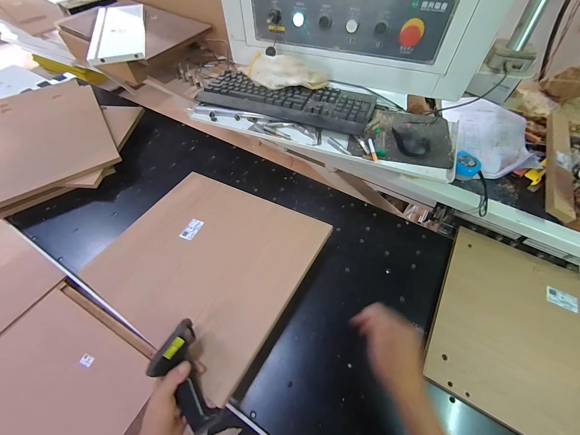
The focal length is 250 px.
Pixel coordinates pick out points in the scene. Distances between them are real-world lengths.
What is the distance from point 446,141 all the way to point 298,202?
39.9 centimetres

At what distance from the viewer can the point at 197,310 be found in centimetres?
51.5

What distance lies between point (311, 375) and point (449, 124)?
64.6 centimetres

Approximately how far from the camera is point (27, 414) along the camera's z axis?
1.509 m

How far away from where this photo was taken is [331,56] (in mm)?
633

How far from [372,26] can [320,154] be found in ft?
1.991

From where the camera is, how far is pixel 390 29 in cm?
54.1

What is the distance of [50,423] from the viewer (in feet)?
5.075

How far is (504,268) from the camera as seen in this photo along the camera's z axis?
0.619 meters

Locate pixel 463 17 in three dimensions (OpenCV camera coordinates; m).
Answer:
(0.339, -0.391, 0.487)

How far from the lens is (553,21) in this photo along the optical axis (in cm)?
158.4

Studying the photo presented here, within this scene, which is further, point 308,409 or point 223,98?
point 223,98

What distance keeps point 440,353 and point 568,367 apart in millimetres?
253

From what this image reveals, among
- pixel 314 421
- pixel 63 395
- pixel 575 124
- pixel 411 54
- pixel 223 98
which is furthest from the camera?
pixel 63 395

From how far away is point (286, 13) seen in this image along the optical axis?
59.7cm

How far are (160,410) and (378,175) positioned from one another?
3.224ft

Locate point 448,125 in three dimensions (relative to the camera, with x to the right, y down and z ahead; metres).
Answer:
(0.379, -0.221, 0.594)

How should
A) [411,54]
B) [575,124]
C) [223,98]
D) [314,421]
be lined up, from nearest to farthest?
1. [314,421]
2. [411,54]
3. [223,98]
4. [575,124]

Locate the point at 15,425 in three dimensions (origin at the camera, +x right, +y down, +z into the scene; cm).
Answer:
(-164.0, 124.1, 148.5)

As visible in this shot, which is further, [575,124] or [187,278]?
[575,124]

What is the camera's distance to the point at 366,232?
69.3cm

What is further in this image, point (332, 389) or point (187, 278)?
point (187, 278)

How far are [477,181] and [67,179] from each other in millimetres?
1157
